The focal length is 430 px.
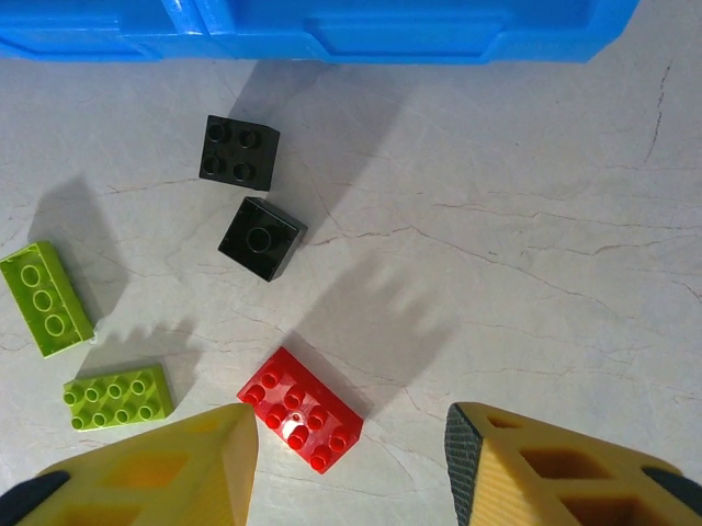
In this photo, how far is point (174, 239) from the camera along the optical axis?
246mm

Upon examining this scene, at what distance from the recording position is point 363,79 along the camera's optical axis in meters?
0.216

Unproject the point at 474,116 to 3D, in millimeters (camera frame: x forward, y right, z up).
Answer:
(210, 63, 72)

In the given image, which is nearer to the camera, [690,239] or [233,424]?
[233,424]

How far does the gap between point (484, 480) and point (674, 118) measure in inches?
8.12

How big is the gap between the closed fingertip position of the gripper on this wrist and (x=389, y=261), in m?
0.141

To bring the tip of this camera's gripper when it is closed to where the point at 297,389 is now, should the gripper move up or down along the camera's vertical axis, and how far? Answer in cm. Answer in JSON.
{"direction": "down", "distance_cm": 3.0}

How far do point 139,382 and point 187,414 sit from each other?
0.034m

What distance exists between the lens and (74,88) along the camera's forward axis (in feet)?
0.798

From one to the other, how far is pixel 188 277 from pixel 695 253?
0.261 meters

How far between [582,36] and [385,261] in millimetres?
127

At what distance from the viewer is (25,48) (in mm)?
206

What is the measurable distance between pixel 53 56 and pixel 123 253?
4.18 inches

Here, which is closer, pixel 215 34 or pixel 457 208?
pixel 215 34

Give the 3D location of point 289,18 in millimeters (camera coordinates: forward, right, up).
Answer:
(163, -22, 94)

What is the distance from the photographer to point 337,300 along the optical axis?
9.25 inches

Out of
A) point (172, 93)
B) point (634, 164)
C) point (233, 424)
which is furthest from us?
point (172, 93)

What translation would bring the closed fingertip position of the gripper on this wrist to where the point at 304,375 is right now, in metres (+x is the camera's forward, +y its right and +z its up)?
(0.143, -0.024, -0.026)

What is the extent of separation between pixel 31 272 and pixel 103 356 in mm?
66

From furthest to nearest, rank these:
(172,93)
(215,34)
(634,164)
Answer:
(172,93)
(634,164)
(215,34)

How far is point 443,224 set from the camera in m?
0.220

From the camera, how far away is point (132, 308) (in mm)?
257

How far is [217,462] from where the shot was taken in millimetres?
68

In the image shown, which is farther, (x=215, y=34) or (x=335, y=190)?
(x=335, y=190)

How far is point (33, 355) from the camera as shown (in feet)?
0.899

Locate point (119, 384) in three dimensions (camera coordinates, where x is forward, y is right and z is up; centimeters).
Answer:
(25.0, -13.3, -7.0)

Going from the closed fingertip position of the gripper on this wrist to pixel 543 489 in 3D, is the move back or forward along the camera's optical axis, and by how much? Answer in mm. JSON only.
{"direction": "back", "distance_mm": 34}
